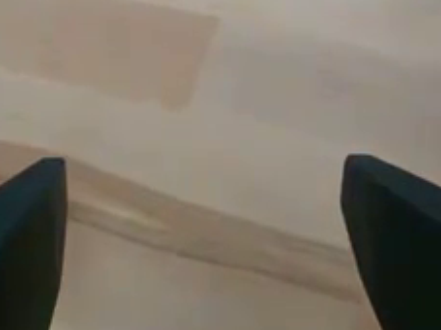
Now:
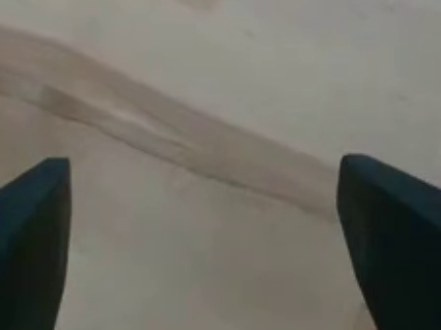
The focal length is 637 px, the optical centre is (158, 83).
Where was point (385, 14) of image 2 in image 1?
[336, 96]
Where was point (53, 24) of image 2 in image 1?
[49, 136]
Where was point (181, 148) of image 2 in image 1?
[169, 236]
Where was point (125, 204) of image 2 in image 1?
[124, 292]
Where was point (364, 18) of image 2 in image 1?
[317, 102]
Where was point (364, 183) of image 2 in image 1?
on the gripper
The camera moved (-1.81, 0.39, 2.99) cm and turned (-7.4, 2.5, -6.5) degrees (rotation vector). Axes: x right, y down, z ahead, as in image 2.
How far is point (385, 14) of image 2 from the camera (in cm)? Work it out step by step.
Same point in image 1: (336, 96)
Lens distortion: small
Corrected for the turn = (336, 96) rotated by (7.4, -2.5, 6.5) degrees = (309, 32)
Shift in x = 309 − 385 = -76 px
Pixels from centre = 309 − 158 = 151 px
Depth = (focal length × move right − pixels from centre × move ahead) ÷ shift = (637 × (-1.81) − 151 × 2.99) ÷ (-76) = (-1152.97 − 451.49) ÷ (-76) = -1604.46 ÷ (-76) = 21.1 cm
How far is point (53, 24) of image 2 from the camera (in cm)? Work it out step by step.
Same point in image 1: (49, 136)
Lens distortion: small
Corrected for the turn = (49, 136) rotated by (7.4, -2.5, 6.5) degrees = (20, 39)
Shift in x = 20 − 53 = -33 px
Pixels from centre = 20 − 158 = -138 px
Depth = (focal length × move right − pixels from centre × move ahead) ÷ shift = (637 × (-1.81) − (-138) × 2.99) ÷ (-33) = (-1152.97 − (-412.62)) ÷ (-33) = -740.35 ÷ (-33) = 22.4 cm
